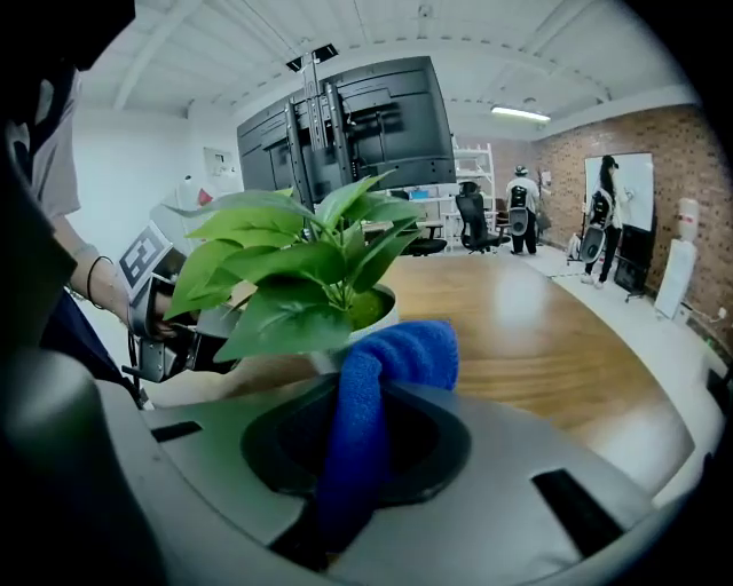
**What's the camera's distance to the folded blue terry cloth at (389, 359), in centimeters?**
approx. 9.8 cm

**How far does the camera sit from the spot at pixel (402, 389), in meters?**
approx. 0.081 m

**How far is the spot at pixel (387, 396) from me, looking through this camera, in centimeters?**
approx. 8.3 cm

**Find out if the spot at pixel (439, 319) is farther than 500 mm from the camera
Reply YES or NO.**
NO

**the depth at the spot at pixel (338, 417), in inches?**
approx. 3.2 in

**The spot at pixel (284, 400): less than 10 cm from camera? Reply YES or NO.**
YES

